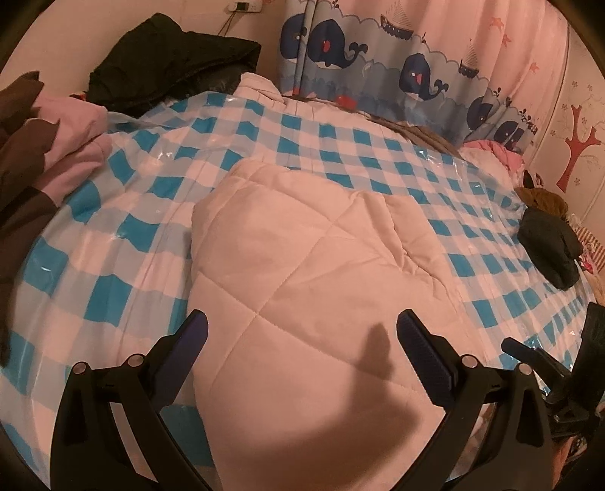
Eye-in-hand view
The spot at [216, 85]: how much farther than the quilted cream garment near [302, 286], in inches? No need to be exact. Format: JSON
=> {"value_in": 12}
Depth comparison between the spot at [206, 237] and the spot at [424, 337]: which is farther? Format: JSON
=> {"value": "spot at [206, 237]"}
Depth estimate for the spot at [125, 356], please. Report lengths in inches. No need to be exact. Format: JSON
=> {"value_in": 5}
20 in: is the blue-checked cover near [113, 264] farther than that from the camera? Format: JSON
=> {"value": false}
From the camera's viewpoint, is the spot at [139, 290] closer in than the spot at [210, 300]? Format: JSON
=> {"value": false}
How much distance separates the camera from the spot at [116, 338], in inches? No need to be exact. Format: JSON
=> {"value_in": 6}
